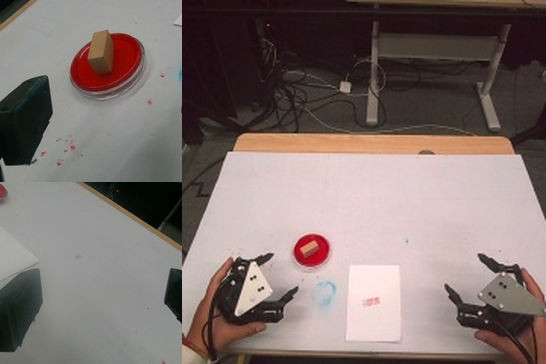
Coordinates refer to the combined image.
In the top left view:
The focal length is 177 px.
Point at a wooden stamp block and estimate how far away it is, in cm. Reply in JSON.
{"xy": [101, 52], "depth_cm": 15.0}
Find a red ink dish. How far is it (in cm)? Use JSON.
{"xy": [127, 70], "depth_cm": 15.9}
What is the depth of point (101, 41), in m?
0.158
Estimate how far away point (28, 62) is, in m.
0.255
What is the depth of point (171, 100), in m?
0.145
